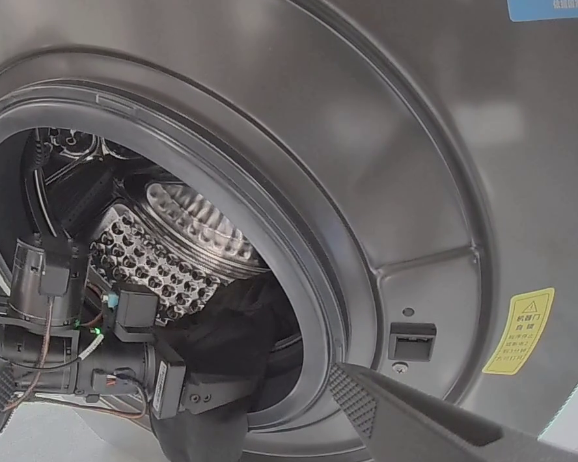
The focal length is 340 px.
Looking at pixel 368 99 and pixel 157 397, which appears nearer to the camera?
pixel 368 99

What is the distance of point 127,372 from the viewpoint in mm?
223

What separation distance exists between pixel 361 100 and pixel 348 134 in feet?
0.043

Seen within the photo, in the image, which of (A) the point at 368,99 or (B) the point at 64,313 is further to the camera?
(B) the point at 64,313

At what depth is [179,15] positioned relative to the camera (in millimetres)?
100

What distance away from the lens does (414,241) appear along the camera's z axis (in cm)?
13.7

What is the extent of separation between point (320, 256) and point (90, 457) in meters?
0.689

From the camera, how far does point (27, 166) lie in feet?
0.758

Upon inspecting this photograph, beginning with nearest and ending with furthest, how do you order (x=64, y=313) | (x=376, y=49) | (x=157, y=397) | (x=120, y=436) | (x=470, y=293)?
(x=376, y=49) → (x=470, y=293) → (x=64, y=313) → (x=157, y=397) → (x=120, y=436)

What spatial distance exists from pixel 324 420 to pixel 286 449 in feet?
0.279

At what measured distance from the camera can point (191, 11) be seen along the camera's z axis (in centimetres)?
9.9

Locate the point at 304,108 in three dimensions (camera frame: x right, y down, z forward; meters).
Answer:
(0.007, -0.042, 0.115)

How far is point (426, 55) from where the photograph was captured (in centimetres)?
9.2

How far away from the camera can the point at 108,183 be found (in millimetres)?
496

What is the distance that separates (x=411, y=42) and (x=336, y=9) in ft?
0.075

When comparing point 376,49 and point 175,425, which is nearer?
point 376,49

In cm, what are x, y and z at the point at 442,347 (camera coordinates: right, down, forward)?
(7.6, 5.6, 16.6)

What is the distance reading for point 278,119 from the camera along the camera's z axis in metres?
0.120

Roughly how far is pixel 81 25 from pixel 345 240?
145 mm

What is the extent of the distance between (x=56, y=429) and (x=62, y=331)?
0.626 metres

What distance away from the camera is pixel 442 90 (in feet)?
0.317

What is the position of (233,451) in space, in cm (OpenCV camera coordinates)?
(-3.3, 18.5, 25.9)

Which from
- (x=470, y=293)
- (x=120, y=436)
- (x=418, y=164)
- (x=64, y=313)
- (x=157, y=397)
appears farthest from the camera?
(x=120, y=436)
